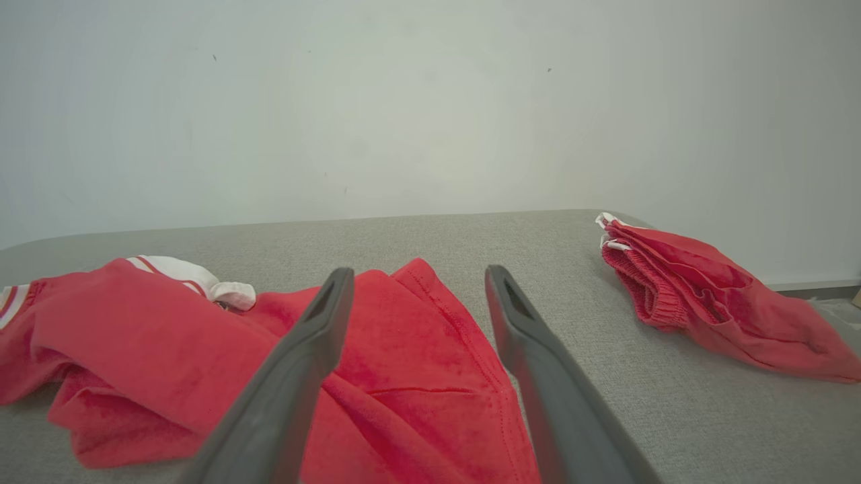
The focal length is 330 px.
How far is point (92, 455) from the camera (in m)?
0.170
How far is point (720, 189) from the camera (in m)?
0.667
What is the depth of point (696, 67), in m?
0.562
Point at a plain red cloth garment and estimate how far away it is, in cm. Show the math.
Pixel: (701, 298)
Endpoints: (709, 349), (742, 268)
Size in pixels = sqrt((742 - 709)^2 + (349 - 268)^2) = 87 px
Real size: about 6.3 cm
Depth = focal length * real size / size in pixels = 330 * 6.3 / 87 = 23.9 cm
